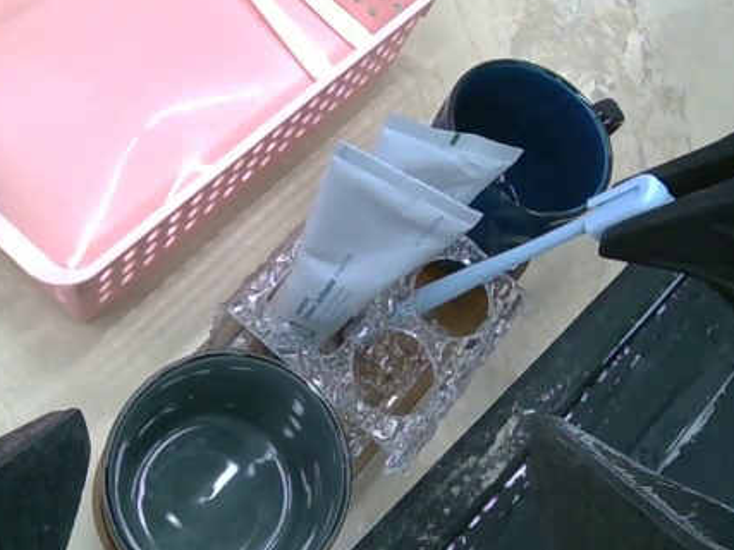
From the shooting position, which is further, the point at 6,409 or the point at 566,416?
the point at 566,416

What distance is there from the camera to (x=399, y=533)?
39.2 cm

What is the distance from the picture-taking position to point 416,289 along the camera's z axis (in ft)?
1.07

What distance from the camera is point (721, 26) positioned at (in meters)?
0.62

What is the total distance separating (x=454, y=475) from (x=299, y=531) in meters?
0.14

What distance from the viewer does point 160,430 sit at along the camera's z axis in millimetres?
309

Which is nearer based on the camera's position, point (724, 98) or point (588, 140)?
point (588, 140)

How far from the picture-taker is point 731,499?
1.457ft

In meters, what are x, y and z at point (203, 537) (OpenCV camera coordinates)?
(-0.073, 0.117, 0.323)

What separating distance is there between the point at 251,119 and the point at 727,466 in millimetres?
359

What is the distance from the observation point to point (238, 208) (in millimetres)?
427

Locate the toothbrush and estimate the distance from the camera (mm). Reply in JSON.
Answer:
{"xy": [516, 251], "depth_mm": 300}

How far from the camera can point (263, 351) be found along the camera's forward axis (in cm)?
30.2

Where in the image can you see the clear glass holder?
(385, 380)

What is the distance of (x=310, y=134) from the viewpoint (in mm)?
455

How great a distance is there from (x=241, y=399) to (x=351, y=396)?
47 millimetres

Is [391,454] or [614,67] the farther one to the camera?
[614,67]

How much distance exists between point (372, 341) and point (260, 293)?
5.0 centimetres

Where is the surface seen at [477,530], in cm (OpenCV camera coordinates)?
(5.9, 13.9, 40.0)

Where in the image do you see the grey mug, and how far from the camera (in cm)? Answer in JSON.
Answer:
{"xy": [226, 476], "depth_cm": 33.6}
